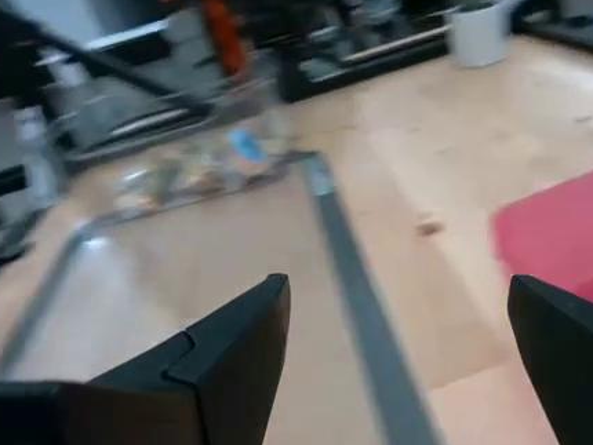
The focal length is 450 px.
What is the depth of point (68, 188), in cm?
59.4
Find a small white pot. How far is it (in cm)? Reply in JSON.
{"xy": [476, 26], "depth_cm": 60.0}
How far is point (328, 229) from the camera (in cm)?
36.1
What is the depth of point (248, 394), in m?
0.077
